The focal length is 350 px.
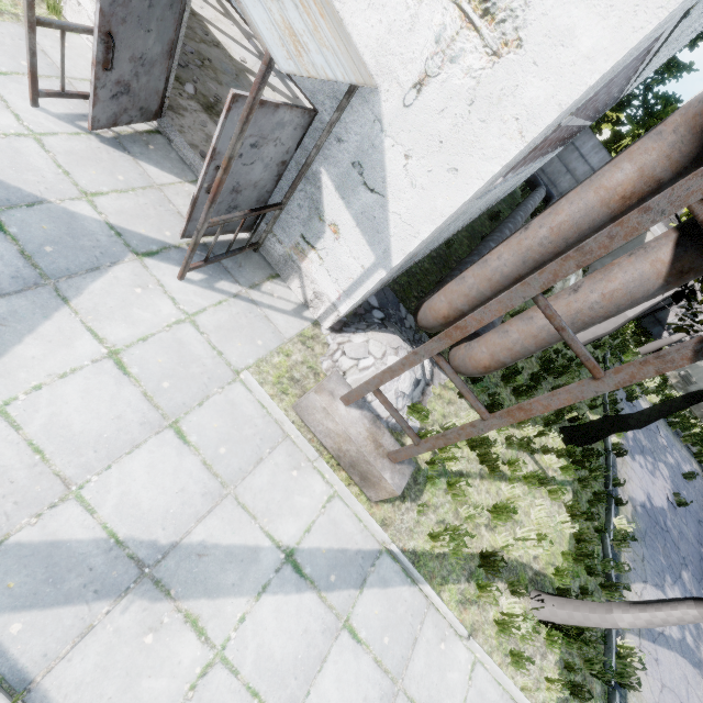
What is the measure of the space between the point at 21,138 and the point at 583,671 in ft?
37.4

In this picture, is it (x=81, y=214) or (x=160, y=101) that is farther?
(x=160, y=101)

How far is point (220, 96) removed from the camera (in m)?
6.98

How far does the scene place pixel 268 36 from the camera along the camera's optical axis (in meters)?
2.65

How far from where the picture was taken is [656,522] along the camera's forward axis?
1029 centimetres

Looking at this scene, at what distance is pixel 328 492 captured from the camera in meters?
4.64

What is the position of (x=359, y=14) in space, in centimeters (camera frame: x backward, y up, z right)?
(-359, 344, 8)

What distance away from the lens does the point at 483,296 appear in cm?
474

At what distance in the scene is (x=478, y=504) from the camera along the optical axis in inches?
230

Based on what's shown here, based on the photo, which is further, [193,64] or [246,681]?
[193,64]

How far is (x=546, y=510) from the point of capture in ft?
22.2

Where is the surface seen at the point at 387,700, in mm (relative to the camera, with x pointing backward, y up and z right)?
(-3924, -3893, 399)

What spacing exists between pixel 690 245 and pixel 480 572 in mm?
5148

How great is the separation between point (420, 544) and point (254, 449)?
283 cm

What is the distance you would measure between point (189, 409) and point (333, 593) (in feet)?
8.94

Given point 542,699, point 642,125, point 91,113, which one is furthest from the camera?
point 642,125

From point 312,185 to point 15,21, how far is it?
500 cm

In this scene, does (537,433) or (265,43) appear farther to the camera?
(537,433)

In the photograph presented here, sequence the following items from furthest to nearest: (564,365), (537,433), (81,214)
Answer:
(564,365), (537,433), (81,214)

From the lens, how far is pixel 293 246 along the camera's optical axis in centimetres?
545

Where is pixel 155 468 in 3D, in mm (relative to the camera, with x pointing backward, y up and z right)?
(-3623, -1206, -2021)

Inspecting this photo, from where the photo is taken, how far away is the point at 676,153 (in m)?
3.18

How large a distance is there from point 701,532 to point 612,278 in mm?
14124
